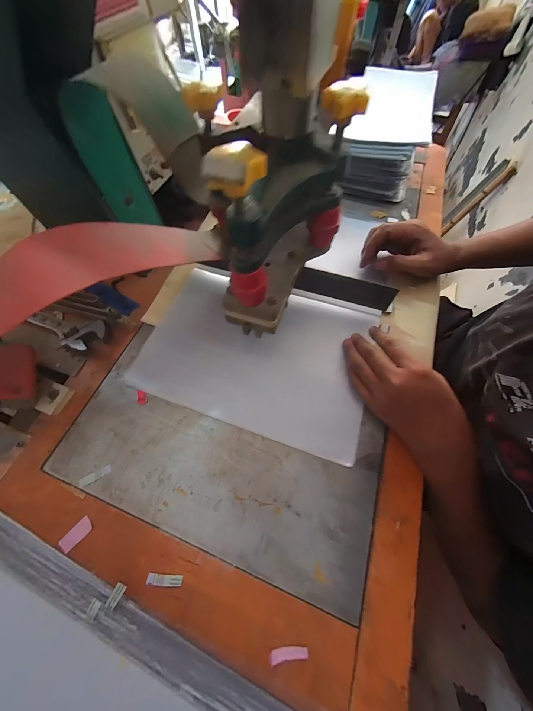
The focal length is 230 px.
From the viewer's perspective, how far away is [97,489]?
0.28 meters

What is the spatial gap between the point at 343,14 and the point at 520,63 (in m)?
2.28

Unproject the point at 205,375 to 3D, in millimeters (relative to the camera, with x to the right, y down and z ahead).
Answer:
(-88, 29, 330)

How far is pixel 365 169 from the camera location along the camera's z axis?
455 mm

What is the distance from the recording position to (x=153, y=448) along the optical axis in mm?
295

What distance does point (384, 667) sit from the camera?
0.21 m

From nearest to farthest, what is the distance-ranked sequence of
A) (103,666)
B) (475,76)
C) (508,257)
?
(103,666) < (508,257) < (475,76)

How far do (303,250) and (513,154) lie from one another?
60.46 inches

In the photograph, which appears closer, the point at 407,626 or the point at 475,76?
the point at 407,626

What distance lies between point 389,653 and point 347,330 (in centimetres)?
35.7

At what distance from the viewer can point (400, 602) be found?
233 millimetres

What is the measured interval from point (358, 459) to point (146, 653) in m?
0.26

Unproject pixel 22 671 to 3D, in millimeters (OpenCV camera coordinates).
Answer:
(-240, 310, 224)

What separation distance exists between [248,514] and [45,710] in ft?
0.70

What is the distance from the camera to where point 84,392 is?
1.090ft

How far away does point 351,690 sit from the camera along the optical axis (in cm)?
20.6

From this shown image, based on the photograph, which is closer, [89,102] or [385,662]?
[385,662]

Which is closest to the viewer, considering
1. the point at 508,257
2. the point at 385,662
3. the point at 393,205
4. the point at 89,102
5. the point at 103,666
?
the point at 385,662

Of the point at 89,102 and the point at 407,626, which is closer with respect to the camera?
the point at 407,626

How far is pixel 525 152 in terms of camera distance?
1.00 metres

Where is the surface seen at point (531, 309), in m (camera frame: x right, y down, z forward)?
(0.254, -0.044, 0.219)

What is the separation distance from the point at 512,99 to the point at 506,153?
1.523 feet

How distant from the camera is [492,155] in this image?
1.25 metres
